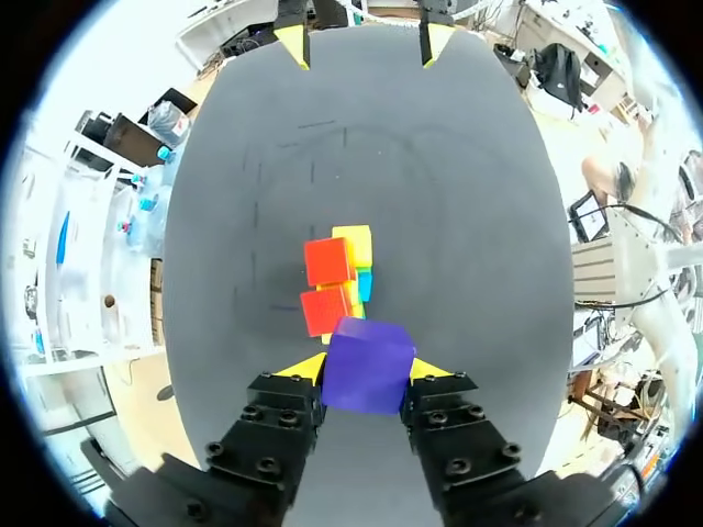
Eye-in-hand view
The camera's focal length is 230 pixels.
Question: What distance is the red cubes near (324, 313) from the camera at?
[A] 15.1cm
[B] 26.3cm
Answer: A

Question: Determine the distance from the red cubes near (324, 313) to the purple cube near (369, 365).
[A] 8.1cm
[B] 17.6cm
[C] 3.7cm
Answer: A

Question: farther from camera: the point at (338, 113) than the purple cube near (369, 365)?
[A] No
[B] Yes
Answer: B

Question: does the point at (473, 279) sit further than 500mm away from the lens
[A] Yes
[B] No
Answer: B

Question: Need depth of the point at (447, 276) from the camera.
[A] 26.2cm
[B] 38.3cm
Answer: A

